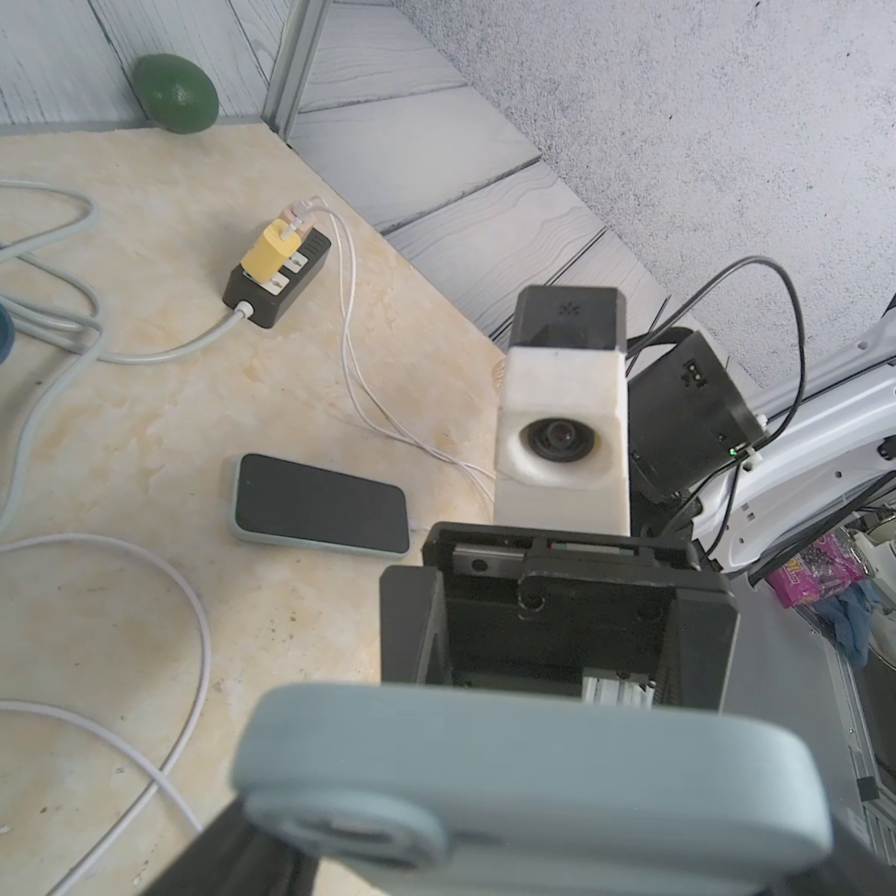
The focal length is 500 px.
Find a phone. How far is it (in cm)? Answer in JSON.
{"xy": [299, 505], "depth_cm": 40.5}
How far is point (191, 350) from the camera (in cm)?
42.3
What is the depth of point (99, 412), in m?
0.355
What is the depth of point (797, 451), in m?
0.397
